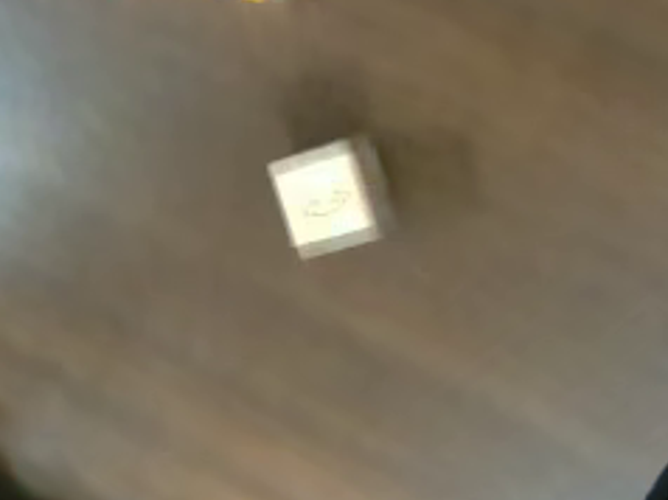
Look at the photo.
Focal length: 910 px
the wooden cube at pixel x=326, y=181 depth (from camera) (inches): 12.3
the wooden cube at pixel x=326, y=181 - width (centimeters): 3.5
